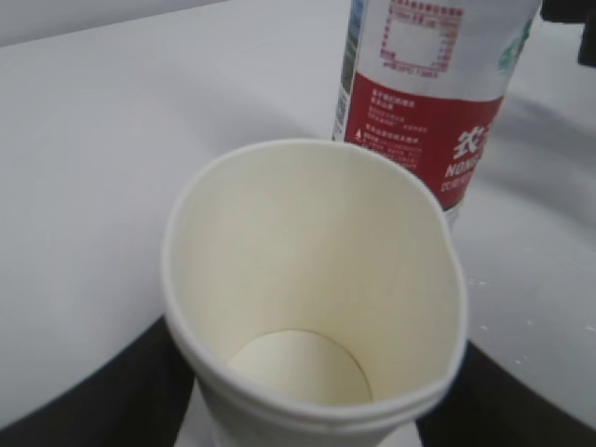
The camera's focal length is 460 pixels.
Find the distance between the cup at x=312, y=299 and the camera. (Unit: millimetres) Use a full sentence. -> The camera is separated from the cup at x=312, y=299 by 148 millimetres.
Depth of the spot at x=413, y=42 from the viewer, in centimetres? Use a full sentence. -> The distance between the lens and the spot at x=413, y=42 is 13.9 centimetres.
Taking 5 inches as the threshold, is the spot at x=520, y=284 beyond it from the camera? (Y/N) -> Y
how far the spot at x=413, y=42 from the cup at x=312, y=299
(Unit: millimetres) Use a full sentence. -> Measured point to point, the spot at x=413, y=42 and the cup at x=312, y=299 are 86 millimetres apart.
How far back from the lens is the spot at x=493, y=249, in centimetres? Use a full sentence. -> Looking through the camera, the spot at x=493, y=249 is about 21.4 centimetres away.
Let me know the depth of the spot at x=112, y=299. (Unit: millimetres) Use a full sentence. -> Relative to the camera, the spot at x=112, y=299 sits at a depth of 181 millimetres.
